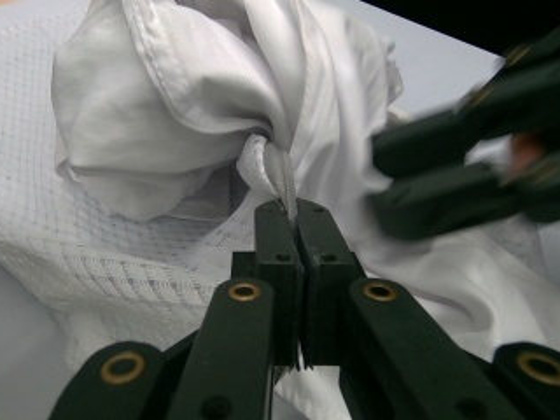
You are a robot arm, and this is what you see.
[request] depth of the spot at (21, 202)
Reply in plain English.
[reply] 18.6 cm.
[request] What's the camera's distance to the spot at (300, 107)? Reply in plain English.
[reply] 11.9 cm, roughly.
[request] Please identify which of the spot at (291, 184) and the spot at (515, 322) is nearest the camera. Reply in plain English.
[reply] The nearer one is the spot at (291, 184).
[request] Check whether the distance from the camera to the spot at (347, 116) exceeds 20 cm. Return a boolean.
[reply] False
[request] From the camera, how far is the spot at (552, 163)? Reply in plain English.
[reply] 11.3 cm.
